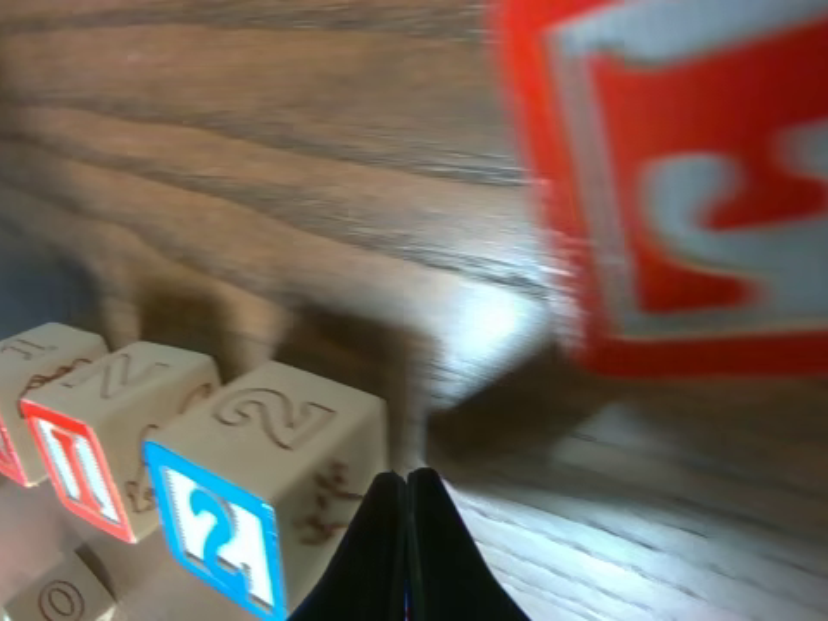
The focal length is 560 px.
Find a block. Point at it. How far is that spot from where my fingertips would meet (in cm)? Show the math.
Where the fingertips would meet: pixel (397, 513), depth ≈ 9.5 cm
Block: pixel (268, 459), depth ≈ 8.7 cm
Forward = object depth - fingertip depth = 8.7 - 9.5 = -0.8 cm
Right of the fingertips ≈ -2.0 cm
Down from the fingertips ≈ -1.1 cm
Distance = √(forward² + right² + down²) = √((-0.8)² + (-2.0)² + (-1.1)²) = 2.4 cm
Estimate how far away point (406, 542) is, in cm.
7.2
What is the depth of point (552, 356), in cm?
7.9
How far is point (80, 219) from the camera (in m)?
0.14
